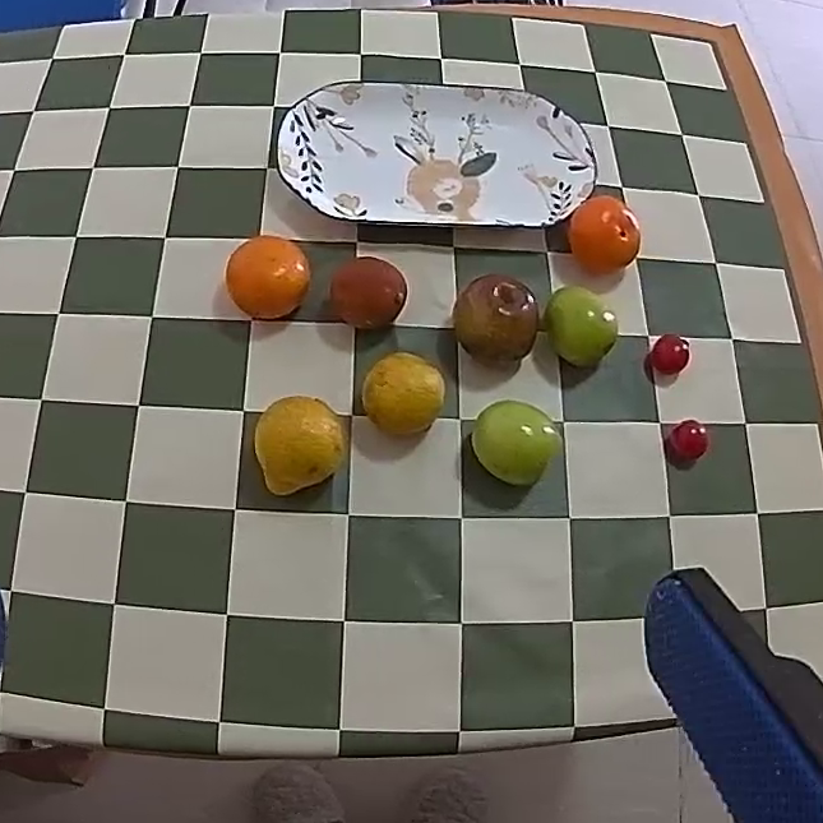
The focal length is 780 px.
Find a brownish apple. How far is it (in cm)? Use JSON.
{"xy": [495, 318], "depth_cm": 54.2}
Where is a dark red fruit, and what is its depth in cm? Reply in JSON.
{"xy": [368, 292], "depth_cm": 56.0}
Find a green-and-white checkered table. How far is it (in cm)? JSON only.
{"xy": [112, 628], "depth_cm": 49.9}
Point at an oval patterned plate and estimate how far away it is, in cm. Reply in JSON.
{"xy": [438, 152], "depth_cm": 66.7}
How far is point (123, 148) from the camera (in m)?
0.684
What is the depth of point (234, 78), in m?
0.721
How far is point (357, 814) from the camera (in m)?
1.010
